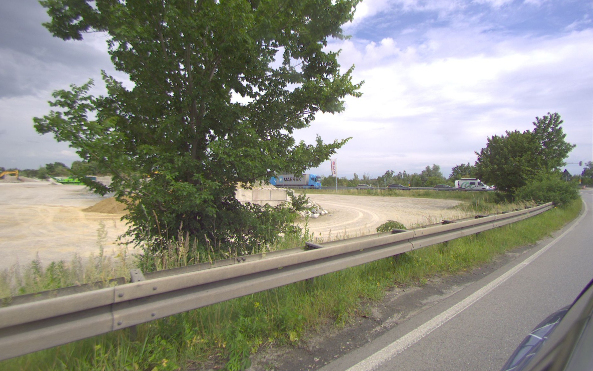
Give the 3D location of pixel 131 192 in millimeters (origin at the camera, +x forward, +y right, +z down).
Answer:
(4441, -2330, 144)

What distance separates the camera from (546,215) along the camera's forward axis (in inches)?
476

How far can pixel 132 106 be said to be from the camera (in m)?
5.52

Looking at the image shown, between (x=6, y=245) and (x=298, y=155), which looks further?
(x=6, y=245)

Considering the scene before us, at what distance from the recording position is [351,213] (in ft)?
96.5

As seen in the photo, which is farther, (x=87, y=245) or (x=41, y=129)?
(x=87, y=245)

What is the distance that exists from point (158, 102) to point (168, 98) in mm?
1057

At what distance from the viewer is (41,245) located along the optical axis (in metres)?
14.8

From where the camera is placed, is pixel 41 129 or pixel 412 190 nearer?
pixel 41 129

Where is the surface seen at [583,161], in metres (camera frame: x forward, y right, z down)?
(68.54, 65.13, -4.32)

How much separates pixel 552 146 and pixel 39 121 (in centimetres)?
4195

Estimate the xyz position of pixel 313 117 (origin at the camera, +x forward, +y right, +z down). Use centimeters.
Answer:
(521, 36, -105)

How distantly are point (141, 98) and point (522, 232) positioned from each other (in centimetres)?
970

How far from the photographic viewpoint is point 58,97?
12.0 ft

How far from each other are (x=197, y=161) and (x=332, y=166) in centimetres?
6612

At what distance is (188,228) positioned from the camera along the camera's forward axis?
5.36m

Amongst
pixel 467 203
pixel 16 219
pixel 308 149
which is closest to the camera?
pixel 308 149

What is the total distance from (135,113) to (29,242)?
1451 centimetres

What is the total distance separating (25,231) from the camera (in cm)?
1852

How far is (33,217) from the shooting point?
80.0 feet

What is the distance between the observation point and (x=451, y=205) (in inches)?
1558

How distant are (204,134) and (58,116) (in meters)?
2.75

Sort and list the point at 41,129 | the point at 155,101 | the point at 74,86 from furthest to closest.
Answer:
the point at 155,101 > the point at 74,86 > the point at 41,129
